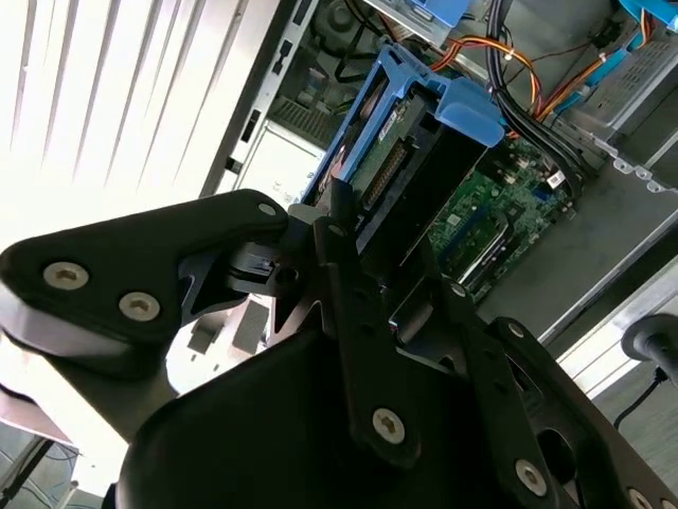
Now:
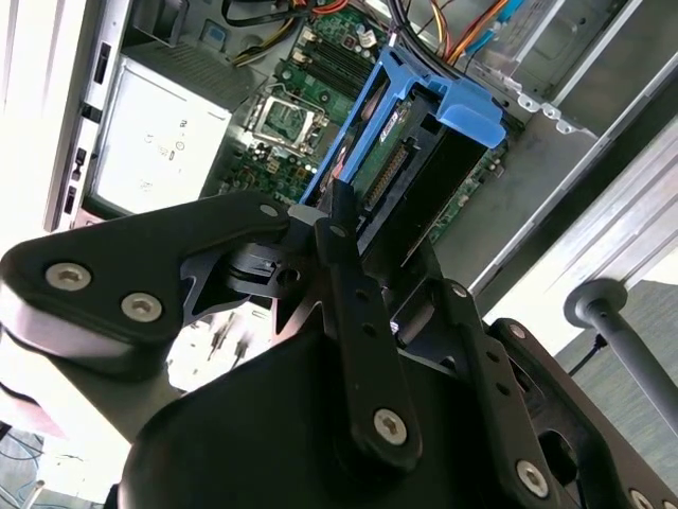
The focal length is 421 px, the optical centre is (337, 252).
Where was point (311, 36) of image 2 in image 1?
hidden
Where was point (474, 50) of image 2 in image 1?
[561, 109]
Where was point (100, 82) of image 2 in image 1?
[246, 140]
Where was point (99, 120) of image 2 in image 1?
[238, 171]
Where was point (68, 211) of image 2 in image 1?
hidden
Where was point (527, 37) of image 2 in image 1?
[623, 107]
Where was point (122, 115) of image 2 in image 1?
[256, 166]
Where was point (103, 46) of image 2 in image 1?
[254, 112]
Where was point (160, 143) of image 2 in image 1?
[285, 191]
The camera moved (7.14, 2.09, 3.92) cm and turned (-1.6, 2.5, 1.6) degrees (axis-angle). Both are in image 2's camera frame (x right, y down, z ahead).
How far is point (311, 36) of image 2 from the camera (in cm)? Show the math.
In image 1: hidden, so can't triangulate
Depth by eye ≈ 37.8 cm
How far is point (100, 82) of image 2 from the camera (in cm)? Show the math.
In image 1: (246, 140)
Lens distortion: small
Without the rotation = (246, 140) rotated by (1.6, -2.5, -1.6) degrees = (222, 129)
Disparity in x = 222 − 100 = 122 px
Pixels from centre = 222 − 337 = -115 px
Depth = (focal length × move right − pixels from centre × move ahead) / disparity = (421 × 7.14 − (-115) × 3.92) / 122 = (3005.94 − (-450.8)) / 122 = 3456.74 / 122 = 28.3 cm
